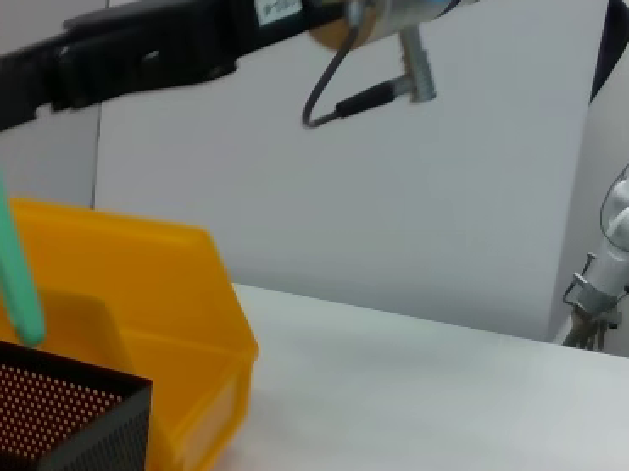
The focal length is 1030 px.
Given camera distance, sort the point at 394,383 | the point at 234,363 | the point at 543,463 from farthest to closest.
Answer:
the point at 394,383 → the point at 543,463 → the point at 234,363

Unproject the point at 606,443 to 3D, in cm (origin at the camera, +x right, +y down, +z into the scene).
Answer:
(17.5, 12.6, 64.0)

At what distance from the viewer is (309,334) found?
2.513 feet

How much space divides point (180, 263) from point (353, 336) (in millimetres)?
268

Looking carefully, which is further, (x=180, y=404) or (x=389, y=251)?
(x=389, y=251)

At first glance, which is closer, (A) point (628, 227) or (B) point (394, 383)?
(B) point (394, 383)

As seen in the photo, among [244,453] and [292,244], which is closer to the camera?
[244,453]

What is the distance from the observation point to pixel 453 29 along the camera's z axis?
82.5cm

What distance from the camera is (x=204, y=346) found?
0.536m

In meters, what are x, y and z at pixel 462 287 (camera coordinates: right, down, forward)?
(0.122, 0.043, 0.867)

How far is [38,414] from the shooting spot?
37.2cm

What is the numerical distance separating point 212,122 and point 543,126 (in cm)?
27.2

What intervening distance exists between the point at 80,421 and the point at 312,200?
524 mm

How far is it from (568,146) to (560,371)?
186mm

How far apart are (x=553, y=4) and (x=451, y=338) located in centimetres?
26.8

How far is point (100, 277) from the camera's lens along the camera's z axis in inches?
21.25

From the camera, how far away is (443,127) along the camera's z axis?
0.843m

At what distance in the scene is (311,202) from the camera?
87.7cm

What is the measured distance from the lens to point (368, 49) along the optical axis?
0.840 m

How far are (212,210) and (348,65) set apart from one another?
173 millimetres

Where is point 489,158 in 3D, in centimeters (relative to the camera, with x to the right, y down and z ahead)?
(14.0, -6.2, 84.1)

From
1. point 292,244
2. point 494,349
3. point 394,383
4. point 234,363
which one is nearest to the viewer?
point 234,363

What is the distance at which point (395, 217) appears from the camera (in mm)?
866
